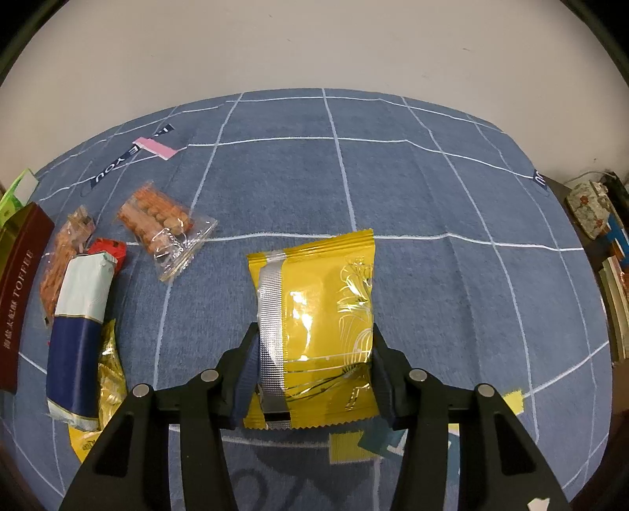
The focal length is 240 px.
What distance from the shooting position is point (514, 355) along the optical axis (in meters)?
0.117

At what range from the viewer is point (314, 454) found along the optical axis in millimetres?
96

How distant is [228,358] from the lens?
8.6cm

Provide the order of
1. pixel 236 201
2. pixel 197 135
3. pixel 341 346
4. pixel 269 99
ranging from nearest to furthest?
pixel 341 346 < pixel 236 201 < pixel 197 135 < pixel 269 99

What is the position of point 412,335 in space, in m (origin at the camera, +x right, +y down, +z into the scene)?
(0.057, 0.039, 0.128)

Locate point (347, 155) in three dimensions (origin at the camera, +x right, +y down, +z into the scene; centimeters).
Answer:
(3.2, -10.4, 20.7)

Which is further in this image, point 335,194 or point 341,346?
point 335,194

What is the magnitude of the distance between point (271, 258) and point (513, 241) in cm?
21.1

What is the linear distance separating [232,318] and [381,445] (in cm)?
10.9

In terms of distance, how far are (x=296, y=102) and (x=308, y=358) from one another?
0.313m

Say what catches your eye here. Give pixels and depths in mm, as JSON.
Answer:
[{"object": "yellow packet", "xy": [315, 315], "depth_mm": 106}, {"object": "worktop", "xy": [433, 196], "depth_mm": 185}]

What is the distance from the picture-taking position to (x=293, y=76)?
283 millimetres

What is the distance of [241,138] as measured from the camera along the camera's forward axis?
0.222 metres

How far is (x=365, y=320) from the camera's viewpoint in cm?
10.4

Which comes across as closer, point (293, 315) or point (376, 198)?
point (293, 315)

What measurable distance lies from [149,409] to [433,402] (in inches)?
3.51

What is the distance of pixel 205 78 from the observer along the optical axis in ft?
0.879

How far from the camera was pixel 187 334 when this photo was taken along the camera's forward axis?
0.126 metres
